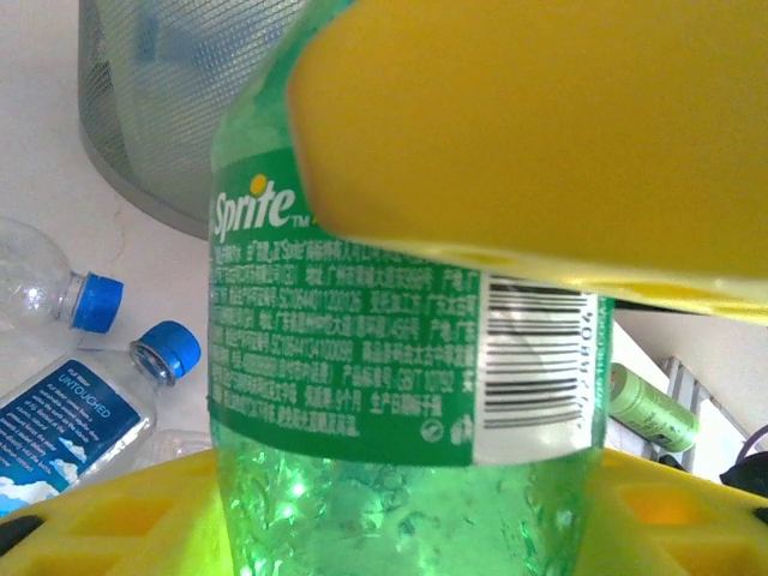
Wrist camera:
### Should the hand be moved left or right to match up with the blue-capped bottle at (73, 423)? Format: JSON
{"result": "left"}

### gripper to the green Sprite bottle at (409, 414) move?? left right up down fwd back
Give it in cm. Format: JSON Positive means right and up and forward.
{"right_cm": 0.2, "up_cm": 3.5, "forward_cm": -2.7}

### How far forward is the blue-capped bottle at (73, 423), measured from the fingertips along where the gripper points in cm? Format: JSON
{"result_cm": 7.8}

